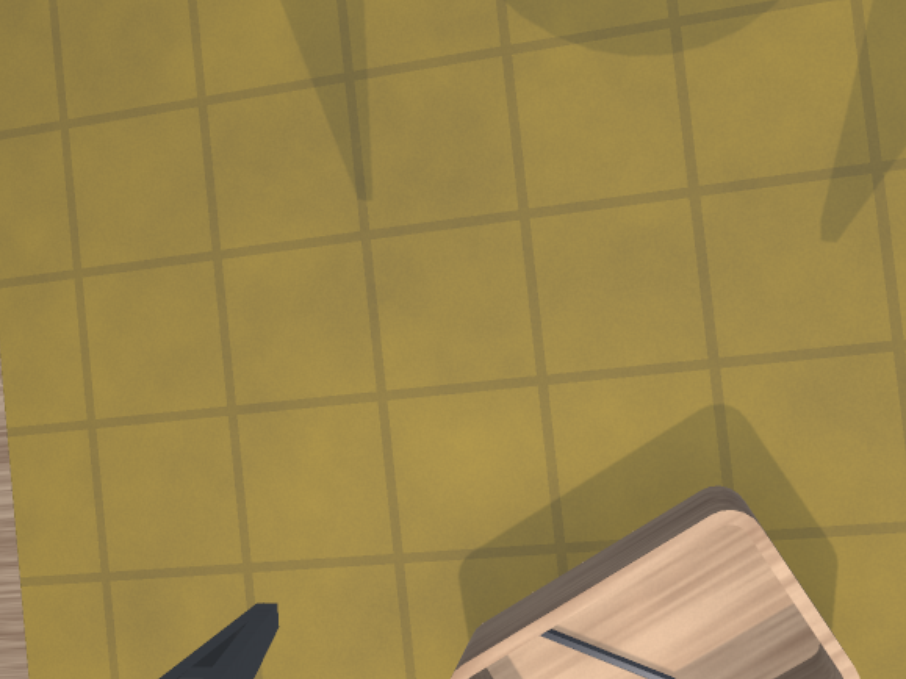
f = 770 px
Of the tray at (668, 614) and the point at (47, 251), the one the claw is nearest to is the tray at (668, 614).
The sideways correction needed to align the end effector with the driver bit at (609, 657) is 0.012 m right.
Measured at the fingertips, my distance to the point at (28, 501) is 0.207 m.
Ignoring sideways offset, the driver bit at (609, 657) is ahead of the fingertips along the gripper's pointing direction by 0.076 m.
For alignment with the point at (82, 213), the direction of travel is left.
